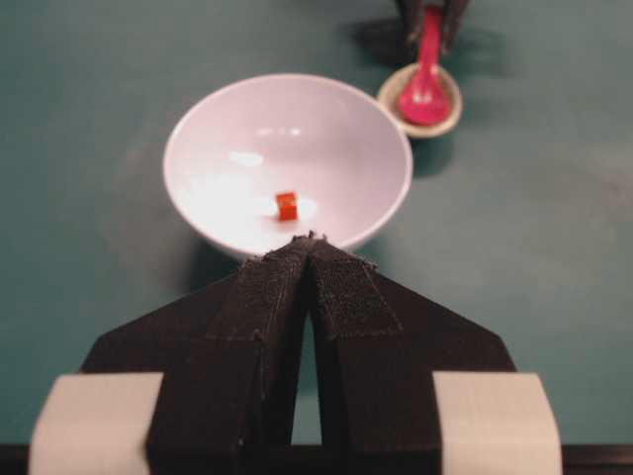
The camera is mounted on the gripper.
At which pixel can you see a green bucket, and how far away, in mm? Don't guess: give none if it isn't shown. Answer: none
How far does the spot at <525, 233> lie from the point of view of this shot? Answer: Roughly 375 millimetres.
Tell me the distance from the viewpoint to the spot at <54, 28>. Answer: Roughly 482 millimetres.
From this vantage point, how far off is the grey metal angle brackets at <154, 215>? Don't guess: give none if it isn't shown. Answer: none
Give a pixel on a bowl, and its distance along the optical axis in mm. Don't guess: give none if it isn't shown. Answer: <298, 139>, 391 millimetres
